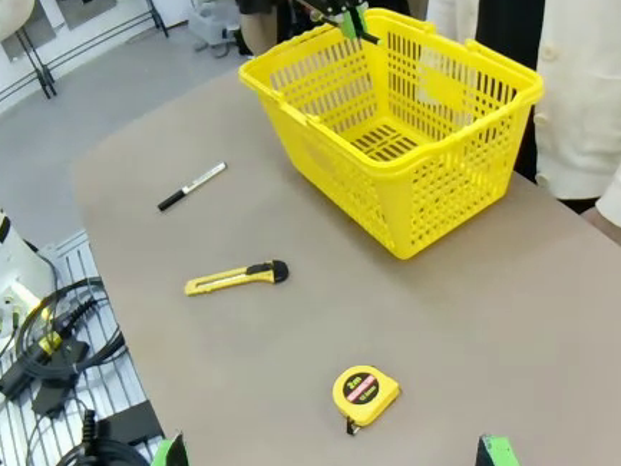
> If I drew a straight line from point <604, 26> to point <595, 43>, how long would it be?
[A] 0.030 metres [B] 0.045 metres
A
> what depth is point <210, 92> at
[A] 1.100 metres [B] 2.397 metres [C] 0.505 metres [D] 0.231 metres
A
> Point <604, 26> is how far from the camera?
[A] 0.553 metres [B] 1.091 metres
A
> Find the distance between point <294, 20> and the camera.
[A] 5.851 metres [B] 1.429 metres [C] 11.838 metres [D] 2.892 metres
D
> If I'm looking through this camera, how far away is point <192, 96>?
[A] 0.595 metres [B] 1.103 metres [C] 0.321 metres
B
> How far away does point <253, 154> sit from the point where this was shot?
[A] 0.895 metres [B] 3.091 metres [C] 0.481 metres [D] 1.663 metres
A
